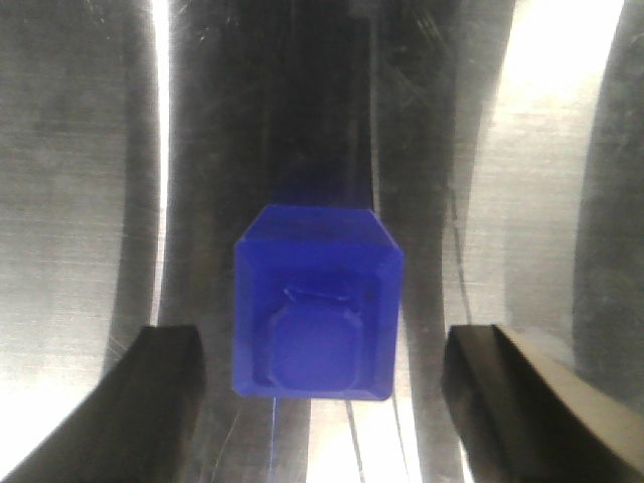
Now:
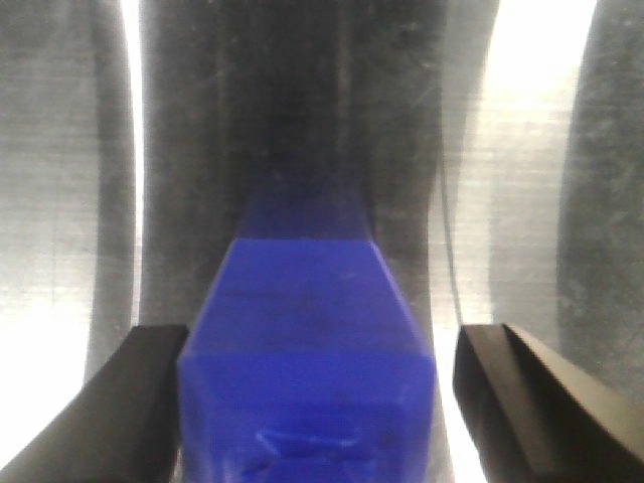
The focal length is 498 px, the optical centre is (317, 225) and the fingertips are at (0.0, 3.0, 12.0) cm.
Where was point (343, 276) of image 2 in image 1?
[346, 220]
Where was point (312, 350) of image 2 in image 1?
[319, 243]
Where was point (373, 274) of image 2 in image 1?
[369, 220]
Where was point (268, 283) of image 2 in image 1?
[289, 222]
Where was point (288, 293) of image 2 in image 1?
[304, 226]
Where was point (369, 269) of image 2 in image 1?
[366, 219]
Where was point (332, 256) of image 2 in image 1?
[339, 215]
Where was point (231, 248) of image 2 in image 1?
[264, 209]
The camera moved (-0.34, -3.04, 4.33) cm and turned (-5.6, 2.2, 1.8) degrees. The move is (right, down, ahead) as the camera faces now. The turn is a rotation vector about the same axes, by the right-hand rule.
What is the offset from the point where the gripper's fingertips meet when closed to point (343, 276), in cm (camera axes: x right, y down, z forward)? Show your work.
Match in image 1: (346, 220)
Lens distortion: small
With the camera's turn undone = (346, 220) rotated by (5.6, -2.2, -1.8) degrees = (326, 171)
Disparity in y = 171 - 276 = -105 px
Pixels from centre = 171 - 225 = -54 px
Depth = (focal length * move down - pixels from centre * move ahead) / disparity = (498 * (-3.04) - (-54) * 4.33) / (-105) = (-1513.92 - (-233.82)) / (-105) = -1280.1 / (-105) = 12.2 cm
Right of the camera = (x - centre x) * depth / focal length = (343 - 317) * 12.2 / 498 = 0.6 cm
Down from the camera = (y - centre y) * depth / focal length = (276 - 225) * 12.2 / 498 = 1.2 cm
Offset = (right, down, depth) - fingertips = (0.6, 1.2, 12.2) - (0.0, 3.0, 12.0) = (0.6, -1.8, 0.2) cm
Between the fingers? maybe
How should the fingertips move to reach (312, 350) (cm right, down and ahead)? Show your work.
Match in image 1: (319, 243)
Lens distortion: small
With the camera's turn undone = (319, 243) rotated by (5.6, -2.2, -1.8) degrees = (300, 195)
Disparity in y = 195 - 350 = -155 px
Pixels from centre = 195 - 225 = -30 px
Depth = (focal length * move down - pixels from centre * move ahead) / disparity = (498 * (-3.04) - (-30) * 4.33) / (-155) = (-1513.92 - (-129.9)) / (-155) = -1384.02 / (-155) = 8.9 cm
Right of the camera = (x - centre x) * depth / focal length = (312 - 317) * 8.9 / 498 = -0.1 cm
Down from the camera = (y - centre y) * depth / focal length = (350 - 225) * 8.9 / 498 = 2.2 cm
Offset = (right, down, depth) - fingertips = (-0.1, 2.2, 8.9) - (0.0, 3.0, 12.0) = (-0.1, -0.8, -3.1) cm
Between the fingers? no
